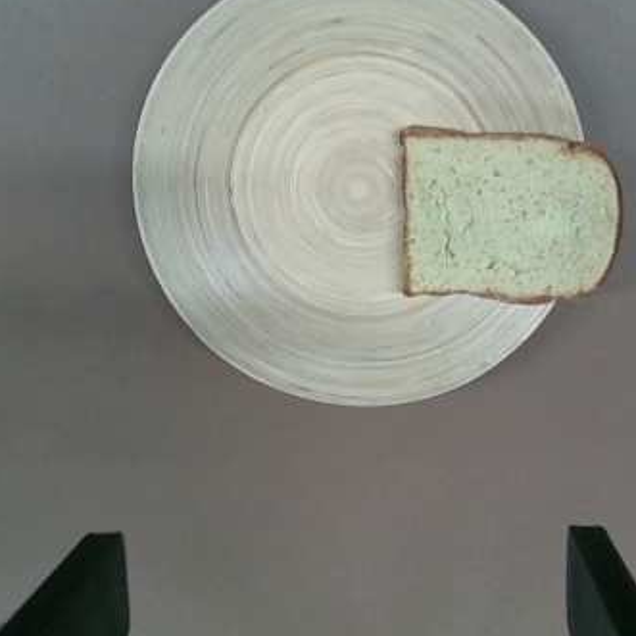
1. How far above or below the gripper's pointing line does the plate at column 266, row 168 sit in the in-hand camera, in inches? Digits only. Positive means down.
-3.8
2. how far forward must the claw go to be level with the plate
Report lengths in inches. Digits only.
14.3
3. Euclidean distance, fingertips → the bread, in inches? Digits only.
13.4
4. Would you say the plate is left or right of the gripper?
left
